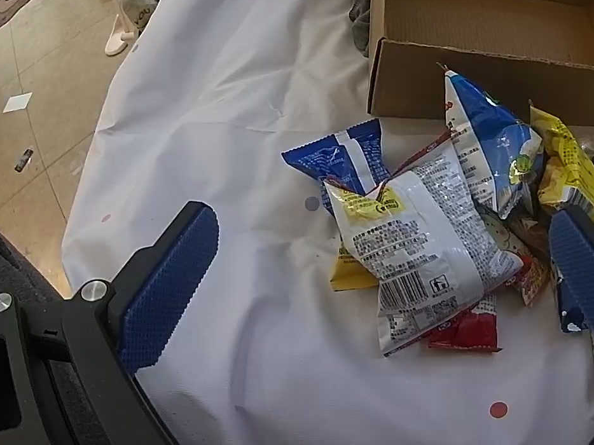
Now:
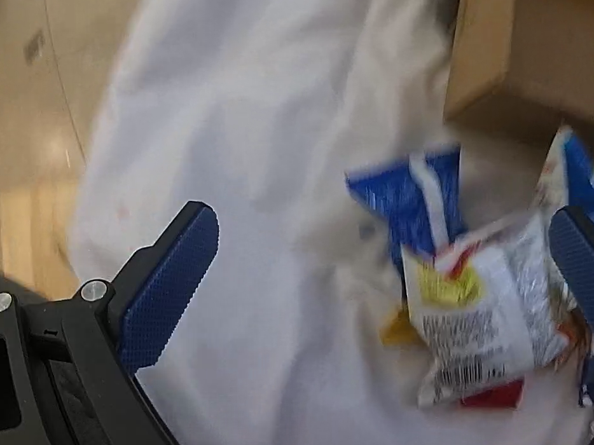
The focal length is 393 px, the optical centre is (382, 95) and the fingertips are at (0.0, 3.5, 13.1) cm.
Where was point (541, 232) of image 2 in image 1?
[456, 162]
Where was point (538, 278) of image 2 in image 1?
[460, 192]
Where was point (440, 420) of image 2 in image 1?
[414, 369]
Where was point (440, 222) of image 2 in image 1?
[367, 174]
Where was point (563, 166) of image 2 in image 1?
[458, 99]
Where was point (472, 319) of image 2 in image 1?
[395, 227]
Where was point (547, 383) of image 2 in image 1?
[523, 320]
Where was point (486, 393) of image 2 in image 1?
[451, 328]
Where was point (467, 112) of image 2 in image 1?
[377, 90]
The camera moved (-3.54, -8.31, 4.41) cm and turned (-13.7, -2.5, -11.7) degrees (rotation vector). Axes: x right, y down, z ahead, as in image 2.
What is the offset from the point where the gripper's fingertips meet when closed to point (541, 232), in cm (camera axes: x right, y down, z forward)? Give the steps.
Match in image 1: (456, 162)
Lens distortion: too large to triangulate
Estimated depth ≈ 19.6 cm
Right of the camera ≈ 8.9 cm
Down from the camera ≈ 7.7 cm
From the fingertips = (right, down, depth) − fingertips = (8.9, 7.7, 19.6) − (0.0, 3.5, 13.1) = (8.9, 4.2, 6.5) cm
Between the fingers? no
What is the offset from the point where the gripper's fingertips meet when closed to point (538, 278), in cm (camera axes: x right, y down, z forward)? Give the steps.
Match in image 1: (460, 192)
Lens distortion: too large to triangulate
Estimated depth ≈ 17.9 cm
Right of the camera ≈ 8.3 cm
Down from the camera ≈ 9.7 cm
From the fingertips = (right, down, depth) − fingertips = (8.3, 9.7, 17.9) − (0.0, 3.5, 13.1) = (8.3, 6.2, 4.8) cm
Between the fingers? no
